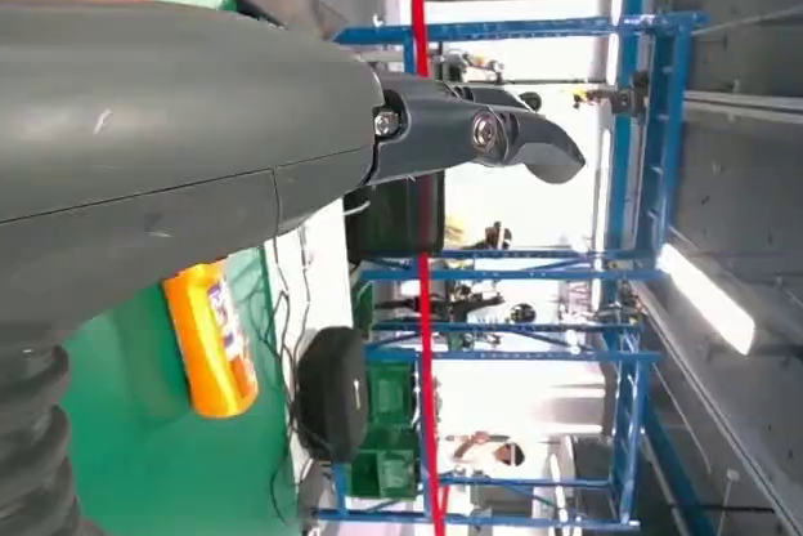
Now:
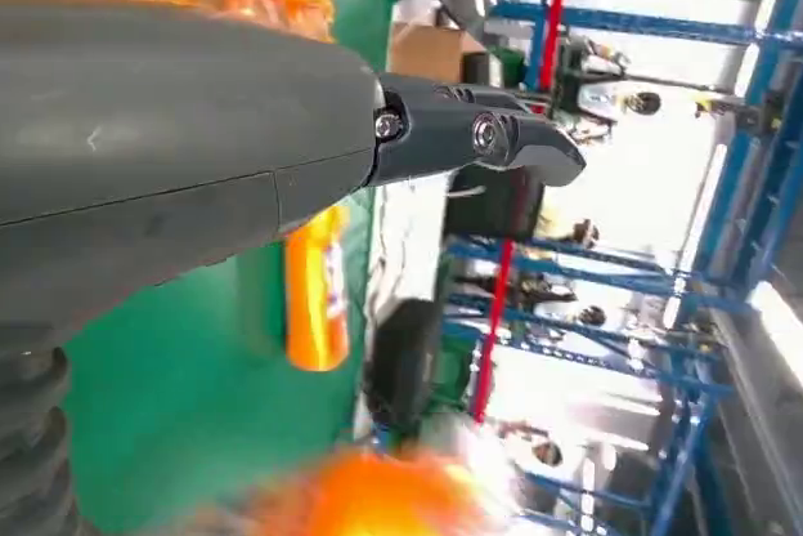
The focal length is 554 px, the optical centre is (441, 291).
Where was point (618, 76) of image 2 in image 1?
[496, 82]
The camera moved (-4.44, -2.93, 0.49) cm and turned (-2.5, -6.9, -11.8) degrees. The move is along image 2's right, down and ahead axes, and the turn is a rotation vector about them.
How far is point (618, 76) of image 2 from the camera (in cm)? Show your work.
In image 1: (496, 82)
Lens distortion: small
Corrected for the turn = (496, 82) rotated by (2.5, 6.9, 11.8) degrees = (612, 72)
Disparity in x = 612 - 618 = -6 px, too small to triangulate
Depth ≈ 419.3 cm
